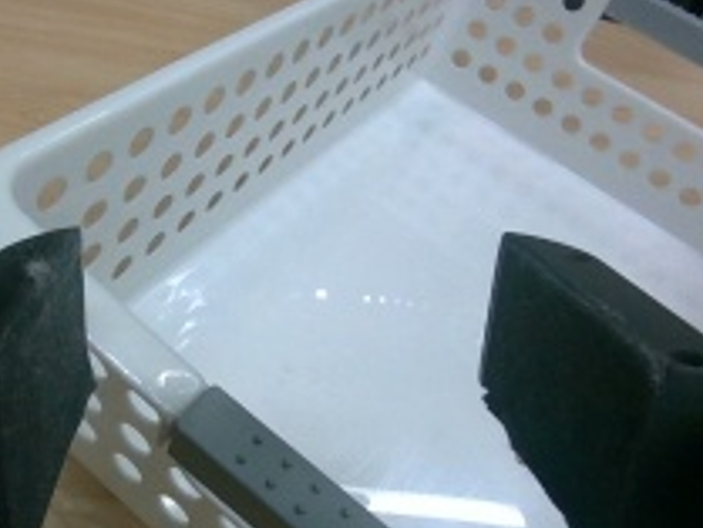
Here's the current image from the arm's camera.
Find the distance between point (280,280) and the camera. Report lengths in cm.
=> Approx. 26 centimeters.
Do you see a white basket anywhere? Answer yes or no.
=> Yes.
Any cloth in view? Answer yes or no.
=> No.
